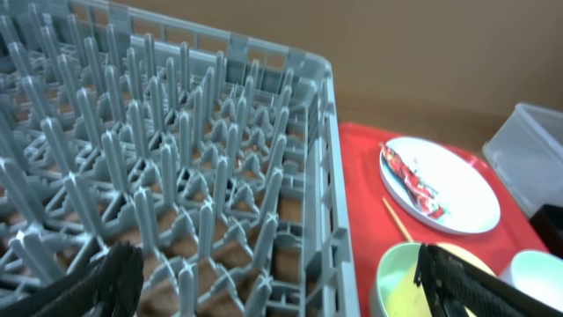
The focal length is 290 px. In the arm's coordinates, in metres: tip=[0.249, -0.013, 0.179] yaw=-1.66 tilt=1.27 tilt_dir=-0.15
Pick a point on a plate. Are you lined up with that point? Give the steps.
Plate: at (439, 180)
Spot straight below the gripper: below the image
Offset right in the image ~ 0.300 m
Offset up in the image ~ 0.262 m
Image right, in the arm's axes = (cos(yaw), sin(yaw)) = (cos(-1.66), sin(-1.66)) = (-0.089, -0.996)
Image up, in the arm's axes = (-sin(yaw), cos(yaw)) = (0.996, -0.089)
Move = offset right * image right + offset up * image up = 0.300 * (-0.089, -0.996) + 0.262 * (0.996, -0.089) = (0.234, -0.322) m
Goal = tip + move = (0.249, -0.013) + (0.234, -0.322) = (0.483, -0.335) m
Length of the move = sqrt(0.234**2 + (-0.322)**2) = 0.398 m
Lined up (within 0.02 m)? 0.398 >= 0.02, so no
